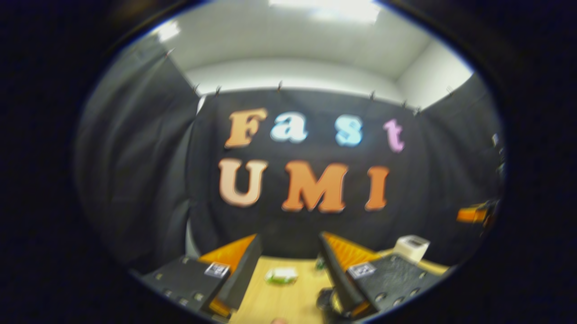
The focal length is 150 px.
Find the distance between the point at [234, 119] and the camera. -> Looks like 89.7 cm.
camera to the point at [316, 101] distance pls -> Roughly 89.0 cm.
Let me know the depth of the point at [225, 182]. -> Roughly 84.0 cm.
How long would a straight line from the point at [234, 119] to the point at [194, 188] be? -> About 61.0 cm apart.
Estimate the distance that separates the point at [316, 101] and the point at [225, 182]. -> approx 85.9 cm
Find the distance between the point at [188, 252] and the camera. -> 63.7 cm, roughly.
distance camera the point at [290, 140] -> Somewhere near 85.1 cm.
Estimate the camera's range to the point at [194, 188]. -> I'd estimate 81.8 cm.
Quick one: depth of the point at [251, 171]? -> 83.5 cm, roughly.
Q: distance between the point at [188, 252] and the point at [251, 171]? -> Best guess: 84.9 cm.
